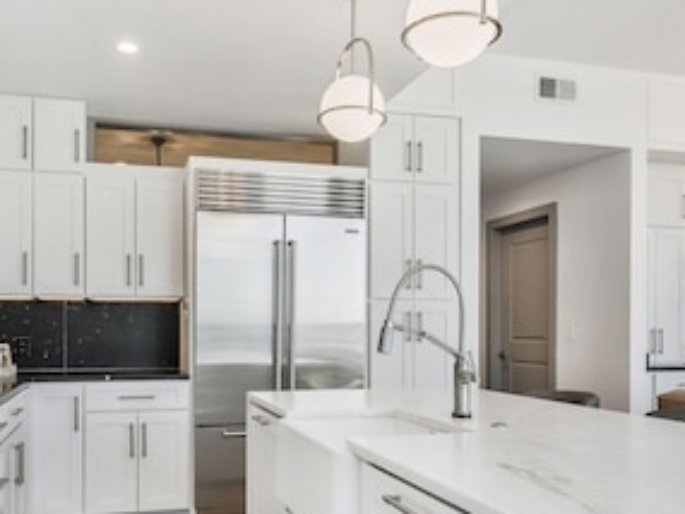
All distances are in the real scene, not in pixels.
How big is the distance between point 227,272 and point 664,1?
2844 mm

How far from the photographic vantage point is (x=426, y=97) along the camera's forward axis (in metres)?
4.57

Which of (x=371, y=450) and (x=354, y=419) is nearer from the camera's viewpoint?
(x=371, y=450)

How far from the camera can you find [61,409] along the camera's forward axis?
3.59 m

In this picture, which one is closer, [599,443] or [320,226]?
[599,443]

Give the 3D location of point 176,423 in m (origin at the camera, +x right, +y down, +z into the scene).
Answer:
(-1.01, 1.02, 3.79)

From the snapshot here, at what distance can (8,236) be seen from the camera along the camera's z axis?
12.5 ft

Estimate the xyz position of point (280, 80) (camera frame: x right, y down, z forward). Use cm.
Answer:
(-38, -99, 388)

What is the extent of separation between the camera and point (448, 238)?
15.1ft

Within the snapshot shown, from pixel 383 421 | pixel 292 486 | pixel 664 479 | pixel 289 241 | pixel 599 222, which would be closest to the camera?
pixel 664 479

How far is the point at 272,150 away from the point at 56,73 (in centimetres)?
169

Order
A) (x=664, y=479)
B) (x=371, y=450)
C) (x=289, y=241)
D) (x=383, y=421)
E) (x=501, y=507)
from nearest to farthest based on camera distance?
(x=501, y=507) → (x=664, y=479) → (x=371, y=450) → (x=383, y=421) → (x=289, y=241)

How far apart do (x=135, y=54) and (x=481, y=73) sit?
238cm

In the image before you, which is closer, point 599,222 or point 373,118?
point 373,118

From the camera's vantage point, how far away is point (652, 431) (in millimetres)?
1816

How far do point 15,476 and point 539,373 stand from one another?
4.46m

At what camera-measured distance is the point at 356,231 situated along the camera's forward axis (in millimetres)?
4184

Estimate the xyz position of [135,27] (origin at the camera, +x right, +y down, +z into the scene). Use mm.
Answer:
(-1000, -1073, 3177)

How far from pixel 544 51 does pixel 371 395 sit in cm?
305

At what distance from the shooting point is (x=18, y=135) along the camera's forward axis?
3904 mm

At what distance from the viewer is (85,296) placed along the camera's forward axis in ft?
13.2

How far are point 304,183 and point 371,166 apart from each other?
520 millimetres

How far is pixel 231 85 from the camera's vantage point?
3.94 meters
